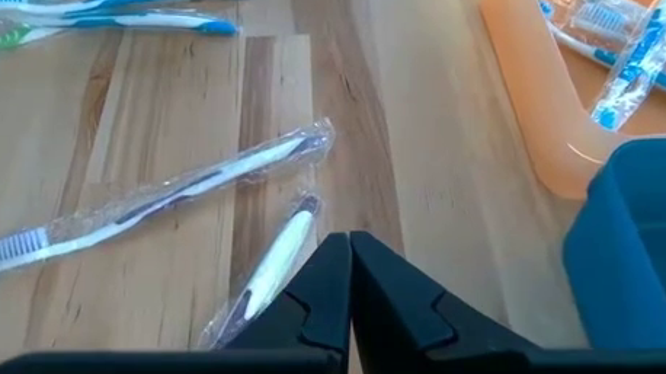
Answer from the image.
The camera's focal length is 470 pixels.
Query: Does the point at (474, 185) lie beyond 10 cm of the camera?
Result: Yep.
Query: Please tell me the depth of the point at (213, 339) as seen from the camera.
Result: 21 cm.
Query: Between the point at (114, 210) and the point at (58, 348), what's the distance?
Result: 7 cm.
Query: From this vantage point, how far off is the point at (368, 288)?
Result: 8 cm.
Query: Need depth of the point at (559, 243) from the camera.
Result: 24 cm.
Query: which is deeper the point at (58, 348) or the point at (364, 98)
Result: The point at (364, 98).
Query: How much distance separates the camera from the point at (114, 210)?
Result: 25 cm.
